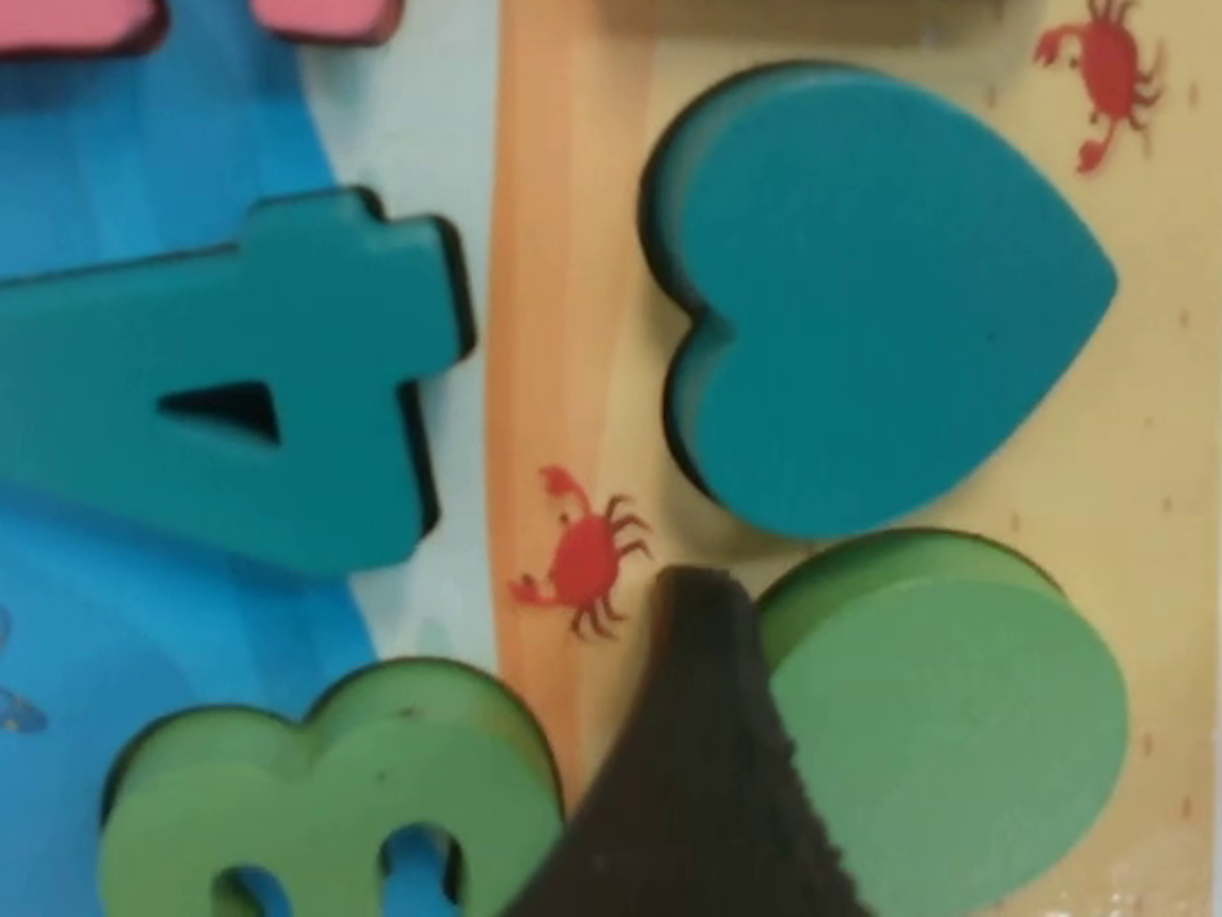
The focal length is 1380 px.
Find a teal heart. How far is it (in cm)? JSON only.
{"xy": [867, 302], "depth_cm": 10.9}
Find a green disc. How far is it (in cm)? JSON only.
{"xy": [958, 737], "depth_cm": 12.3}
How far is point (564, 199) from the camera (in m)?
0.111
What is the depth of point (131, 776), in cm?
12.1
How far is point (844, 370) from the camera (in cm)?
11.1
